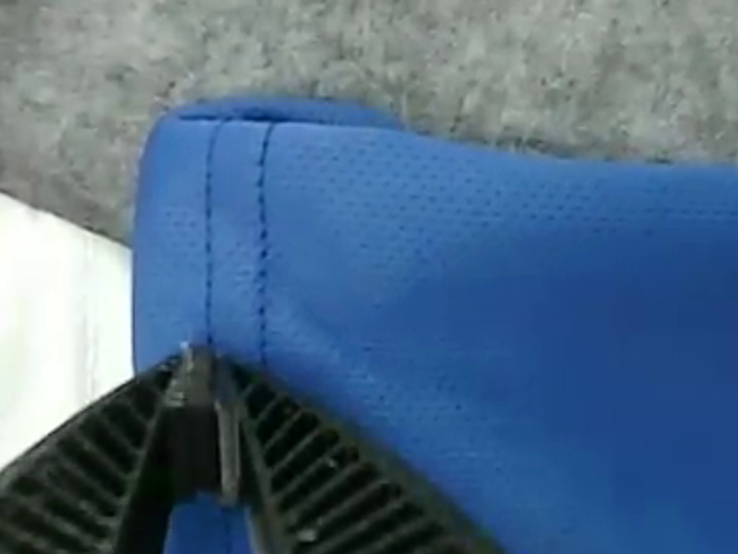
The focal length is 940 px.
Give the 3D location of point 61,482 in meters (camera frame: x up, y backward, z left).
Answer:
(-0.022, -0.098, 0.032)

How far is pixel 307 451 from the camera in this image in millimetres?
106

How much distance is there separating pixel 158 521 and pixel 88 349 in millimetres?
28

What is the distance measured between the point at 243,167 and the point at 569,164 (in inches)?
1.62

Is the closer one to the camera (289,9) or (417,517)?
(417,517)

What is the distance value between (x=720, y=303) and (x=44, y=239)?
87mm

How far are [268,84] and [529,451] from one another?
61 millimetres

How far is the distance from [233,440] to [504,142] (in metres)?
0.058

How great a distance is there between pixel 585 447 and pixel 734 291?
27 millimetres

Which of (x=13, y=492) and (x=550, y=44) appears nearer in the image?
(x=13, y=492)

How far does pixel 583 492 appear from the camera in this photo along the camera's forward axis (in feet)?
0.421

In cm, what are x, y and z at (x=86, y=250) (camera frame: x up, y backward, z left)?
(0.3, -12.2, 3.8)

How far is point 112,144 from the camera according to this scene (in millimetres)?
130

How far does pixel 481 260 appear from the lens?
12.2 centimetres

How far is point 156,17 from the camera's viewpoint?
129 mm

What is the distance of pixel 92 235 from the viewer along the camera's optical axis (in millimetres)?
124

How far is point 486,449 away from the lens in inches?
5.00

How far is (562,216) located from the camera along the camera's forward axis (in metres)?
0.122

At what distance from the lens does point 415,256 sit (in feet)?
0.400

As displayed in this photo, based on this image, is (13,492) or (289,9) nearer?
(13,492)

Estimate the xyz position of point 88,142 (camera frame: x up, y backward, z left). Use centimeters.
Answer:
(1.9, -13.0, 4.0)
